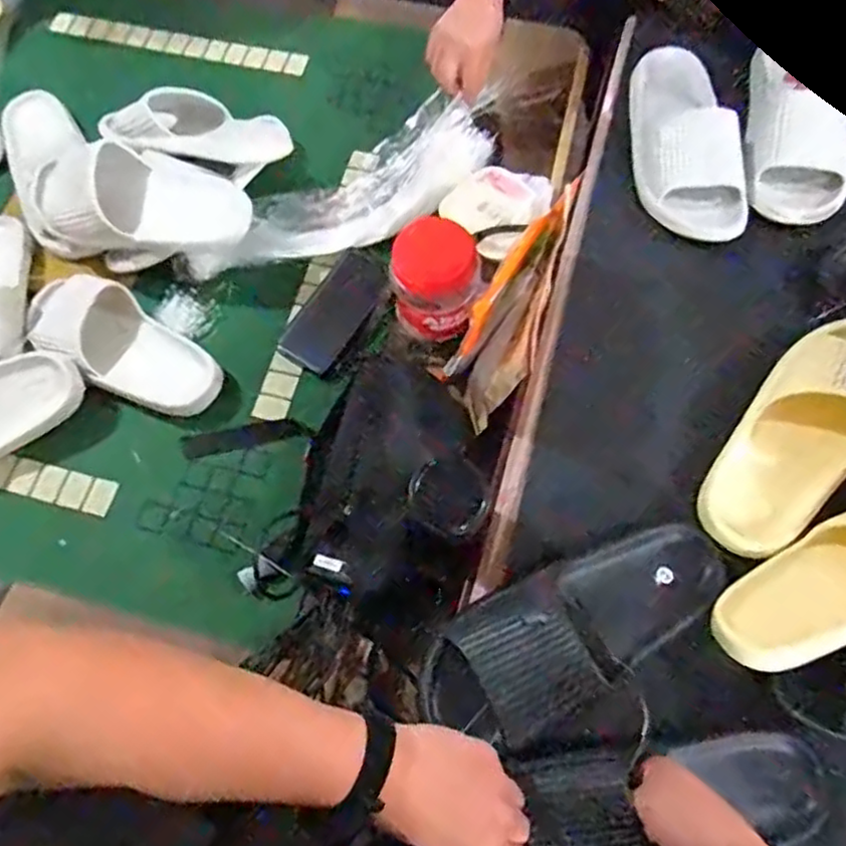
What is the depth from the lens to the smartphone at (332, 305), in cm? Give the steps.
Opposite edges: (381, 259), (298, 366)
Physical span parallel to the image plane ≈ 16.0 cm
Apparent span = √((381 - 298)² + (366 - 259)²) = 135 px
Focal length ≈ 680 px
Depth = focal length × physical span / apparent span = 680 × 16.0 / 135 = 80.6 cm
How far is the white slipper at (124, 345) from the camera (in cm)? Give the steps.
Opposite edges: (38, 292), (212, 403)
Physical span parallel to the image plane ≈ 23.3 cm
Apparent span = √((212 - 38)² + (403 - 292)²) = 206 px
Depth = focal length × physical span / apparent span = 680 × 23.3 / 206 = 76.9 cm
